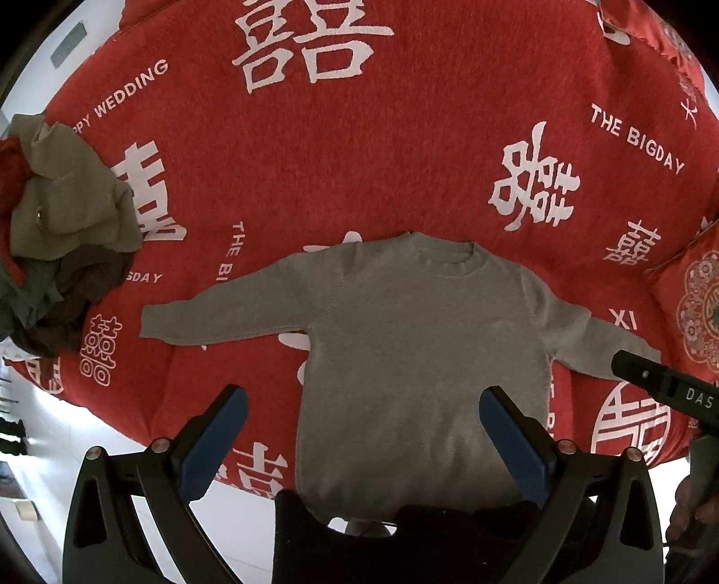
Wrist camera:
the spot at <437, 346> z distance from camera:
17.3 in.
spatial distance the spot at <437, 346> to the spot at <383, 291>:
5.2 in.
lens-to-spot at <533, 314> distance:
18.1 in.
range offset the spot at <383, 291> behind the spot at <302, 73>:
7.1 in.
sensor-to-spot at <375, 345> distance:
17.4 in.
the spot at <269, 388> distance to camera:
16.9 in.
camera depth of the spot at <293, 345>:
18.0 in.
